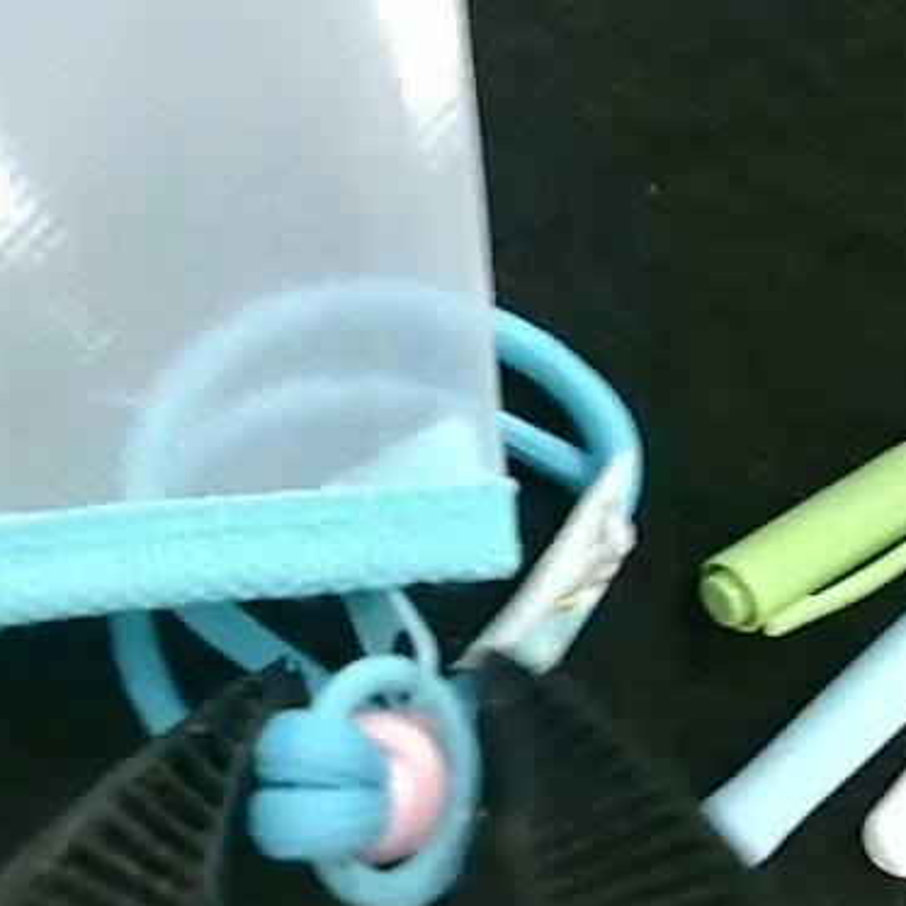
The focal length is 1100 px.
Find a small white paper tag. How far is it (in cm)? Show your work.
Pixel: (533, 630)
Opposite edges: (542, 554), (600, 597)
Apparent span = √((600 - 542)² + (597 - 554)²) = 72 px
Real span ≈ 1.0 cm
Distance = focal length × real span / apparent span = 1100 × 1.0 / 72 = 15.3 cm
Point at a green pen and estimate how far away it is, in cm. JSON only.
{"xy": [814, 562], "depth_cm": 15.7}
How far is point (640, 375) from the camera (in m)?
0.161
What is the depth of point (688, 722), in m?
0.162
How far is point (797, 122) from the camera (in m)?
0.169
